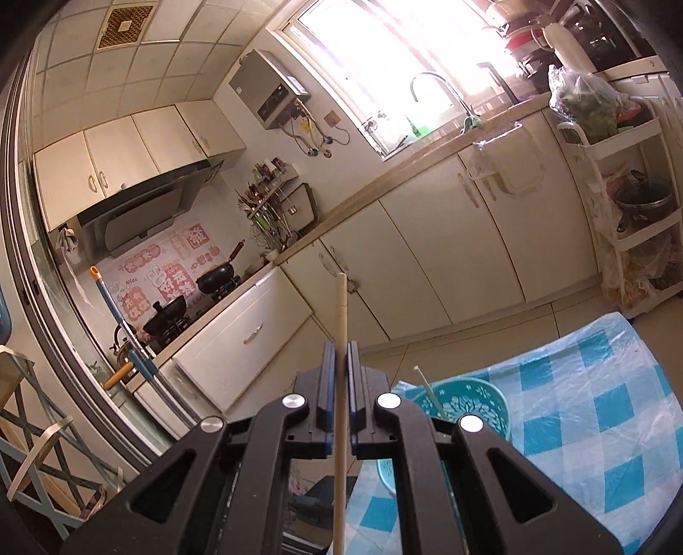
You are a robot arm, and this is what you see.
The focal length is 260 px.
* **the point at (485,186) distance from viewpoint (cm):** 76
